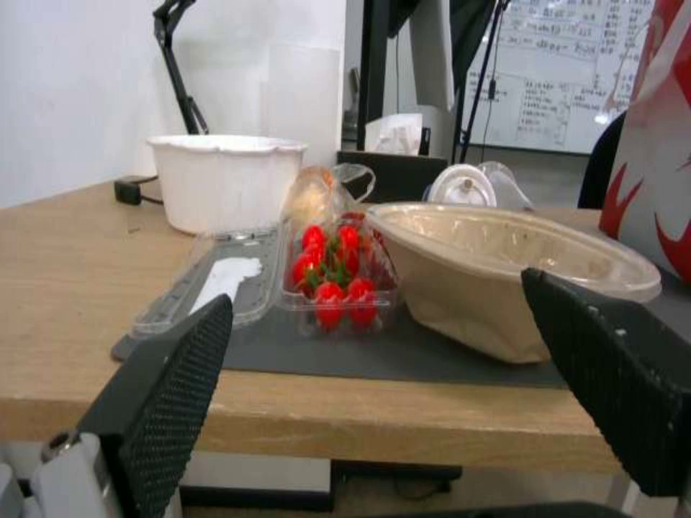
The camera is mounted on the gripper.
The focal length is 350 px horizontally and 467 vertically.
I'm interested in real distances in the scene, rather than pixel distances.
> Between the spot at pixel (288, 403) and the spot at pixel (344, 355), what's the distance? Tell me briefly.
It comes to 6 cm.
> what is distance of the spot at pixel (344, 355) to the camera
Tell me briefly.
About 25 cm.
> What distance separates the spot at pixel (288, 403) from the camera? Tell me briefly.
20 cm or so.
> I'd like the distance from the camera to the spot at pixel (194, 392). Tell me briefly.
I'd estimate 9 cm.
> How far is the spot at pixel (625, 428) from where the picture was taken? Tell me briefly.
Its depth is about 8 cm.
